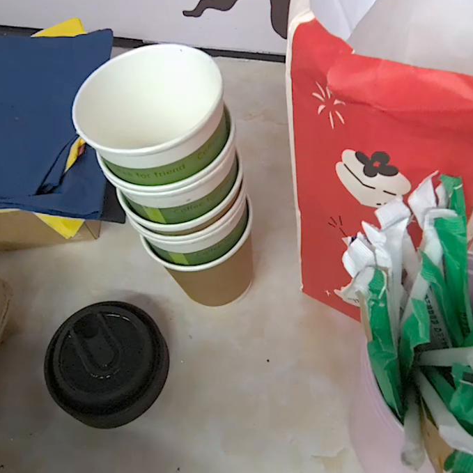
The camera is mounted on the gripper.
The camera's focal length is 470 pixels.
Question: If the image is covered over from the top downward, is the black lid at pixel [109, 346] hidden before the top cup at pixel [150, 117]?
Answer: no

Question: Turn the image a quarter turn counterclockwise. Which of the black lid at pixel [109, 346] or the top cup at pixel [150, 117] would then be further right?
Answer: the black lid

